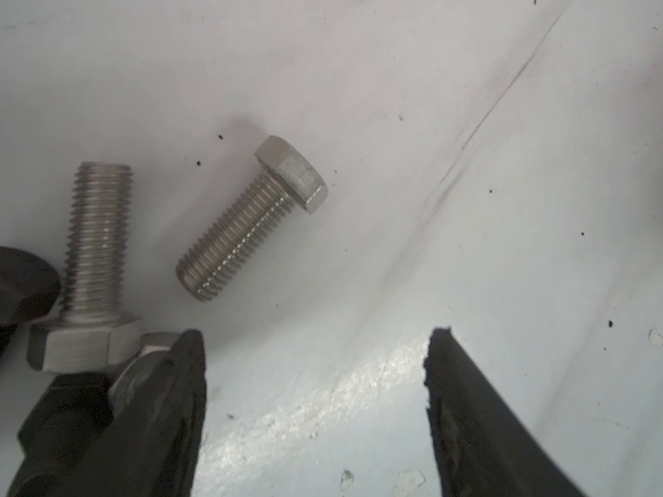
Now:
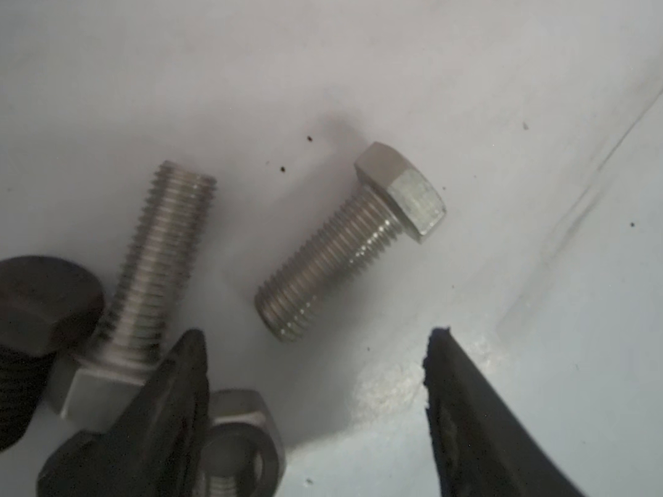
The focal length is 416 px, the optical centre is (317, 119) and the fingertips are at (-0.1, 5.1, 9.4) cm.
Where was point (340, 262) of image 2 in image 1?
[245, 232]
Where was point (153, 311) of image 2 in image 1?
[100, 279]
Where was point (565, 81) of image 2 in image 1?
[432, 80]
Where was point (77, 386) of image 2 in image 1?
[51, 346]
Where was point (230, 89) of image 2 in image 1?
[150, 100]
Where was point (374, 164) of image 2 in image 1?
[270, 153]
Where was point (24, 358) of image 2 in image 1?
out of view
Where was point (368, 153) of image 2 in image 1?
[265, 145]
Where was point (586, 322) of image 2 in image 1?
[456, 271]
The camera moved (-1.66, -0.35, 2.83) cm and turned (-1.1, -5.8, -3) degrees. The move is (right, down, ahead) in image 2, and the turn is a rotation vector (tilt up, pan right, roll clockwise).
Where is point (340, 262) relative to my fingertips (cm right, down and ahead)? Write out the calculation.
Same point in image 1: (245, 232)
Lens distortion: small
Corrected for the turn = (245, 232) rotated by (1.1, 5.8, 3) degrees = (283, 219)
Disparity in x = 283 - 340 = -57 px
Pixels from centre = 283 - 317 = -34 px
Depth = (focal length * move right - pixels from centre * move ahead) / disparity = (416 * (-1.66) - (-34) * 2.83) / (-57) = (-690.56 - (-96.22)) / (-57) = -594.34 / (-57) = 10.4 cm
Right of the camera ~ 0.6 cm
Down from the camera ~ 3.3 cm
Offset = (right, down, depth) - fingertips = (0.6, 3.3, 10.4) - (-0.1, 5.1, 9.4) = (0.7, -1.8, 1.0) cm
Would closing now pinch that exact spot? no
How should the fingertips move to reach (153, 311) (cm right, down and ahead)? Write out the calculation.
Same point in image 1: (100, 279)
Lens distortion: small
Corrected for the turn = (100, 279) rotated by (1.1, 5.8, 3) degrees = (145, 253)
Disparity in y = 253 - 311 = -58 px
Pixels from centre = 253 - 119 = 134 px
Depth = (focal length * move down - pixels from centre * move ahead) / disparity = (416 * (-0.35) - 134 * 2.83) / (-58) = (-145.6 - 379.22) / (-58) = -524.82 / (-58) = 9.0 cm
Right of the camera ~ -3.6 cm
Down from the camera ~ 3.9 cm
Offset = (right, down, depth) - fingertips = (-3.6, 3.9, 9.0) - (-0.1, 5.1, 9.4) = (-3.5, -1.2, -0.4) cm
Would closing now pinch that exact spot? maybe
